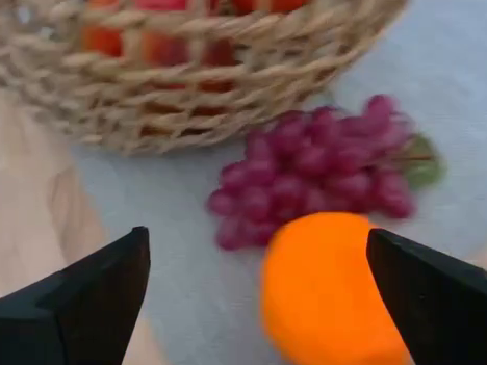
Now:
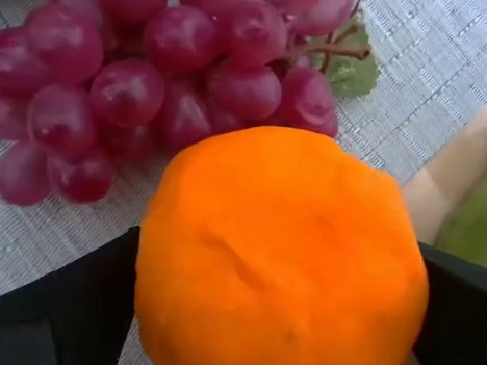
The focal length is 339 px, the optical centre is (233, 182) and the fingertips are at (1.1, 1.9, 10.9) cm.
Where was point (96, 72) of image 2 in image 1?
[272, 179]
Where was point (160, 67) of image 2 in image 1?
[301, 175]
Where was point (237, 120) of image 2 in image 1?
[341, 200]
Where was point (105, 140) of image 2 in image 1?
[273, 214]
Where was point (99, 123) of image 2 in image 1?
[271, 204]
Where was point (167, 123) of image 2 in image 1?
[304, 203]
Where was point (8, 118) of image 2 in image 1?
[228, 204]
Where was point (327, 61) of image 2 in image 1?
[405, 164]
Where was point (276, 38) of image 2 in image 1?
[359, 157]
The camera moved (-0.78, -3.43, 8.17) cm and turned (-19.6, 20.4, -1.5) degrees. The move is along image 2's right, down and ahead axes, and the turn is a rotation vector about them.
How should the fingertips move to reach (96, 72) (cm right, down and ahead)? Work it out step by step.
Match in image 1: (272, 179)
Lens distortion: small
Corrected for the turn = (272, 179) rotated by (19.6, -20.4, 1.5) degrees = (148, 54)
Disparity in x = 148 - 96 = 52 px
Pixels from centre = 148 - 233 = -85 px
Depth = (focal length × move right - pixels from centre × move ahead) / disparity = (339 × (-0.78) - (-85) × 8.17) / 52 = (-264.42 - (-694.45)) / 52 = 430.03 / 52 = 8.3 cm
Right of the camera = (x - centre x) × depth / focal length = (96 - 233) × 8.3 / 339 = -3.4 cm
Down from the camera = (y - centre y) × depth / focal length = (72 - 182) × 8.3 / 339 = -2.7 cm
Offset = (right, down, depth) - fingertips = (-3.4, -2.7, 8.3) - (1.1, 1.9, 10.9) = (-4.5, -4.6, -2.6) cm
Is that point where the fingertips would close? no
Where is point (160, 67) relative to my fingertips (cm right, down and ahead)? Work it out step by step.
Match in image 1: (301, 175)
Lens distortion: small
Corrected for the turn = (301, 175) rotated by (19.6, -20.4, 1.5) degrees = (180, 53)
Disparity in x = 180 - 160 = 20 px
Pixels from centre = 180 - 233 = -53 px
Depth = (focal length × move right - pixels from centre × move ahead) / disparity = (339 × (-0.78) - (-53) × 8.17) / 20 = (-264.42 - (-433.01)) / 20 = 168.59 / 20 = 8.4 cm
Right of the camera = (x - centre x) × depth / focal length = (160 - 233) × 8.4 / 339 = -1.8 cm
Down from the camera = (y - centre y) × depth / focal length = (67 - 182) × 8.4 / 339 = -2.8 cm
Offset = (right, down, depth) - fingertips = (-1.8, -2.8, 8.4) - (1.1, 1.9, 10.9) = (-2.9, -4.7, -2.5) cm
Is that point where the fingertips would close? no
